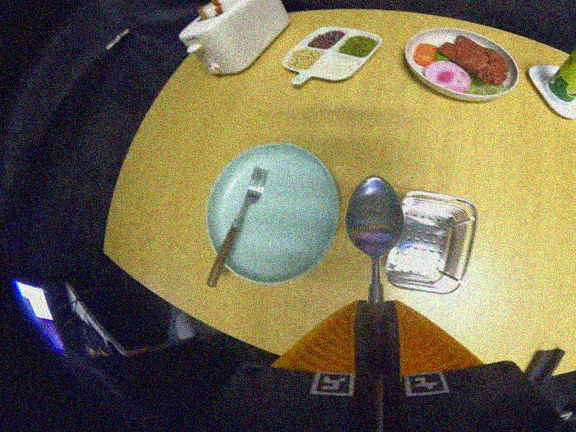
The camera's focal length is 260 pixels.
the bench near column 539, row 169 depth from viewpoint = 0.224 metres.
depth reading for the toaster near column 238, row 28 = 0.363 metres.
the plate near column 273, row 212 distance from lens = 0.372 metres.
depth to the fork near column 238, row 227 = 0.385 metres.
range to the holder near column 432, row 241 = 0.274 metres.
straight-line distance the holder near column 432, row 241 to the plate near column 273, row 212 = 0.219 metres.
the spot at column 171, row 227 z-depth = 0.456 metres.
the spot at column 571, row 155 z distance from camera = 0.197 metres.
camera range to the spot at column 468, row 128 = 0.281 metres.
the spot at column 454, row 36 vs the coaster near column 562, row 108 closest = The coaster near column 562, row 108.
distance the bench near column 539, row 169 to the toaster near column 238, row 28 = 0.587 metres.
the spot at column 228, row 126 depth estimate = 0.444 metres.
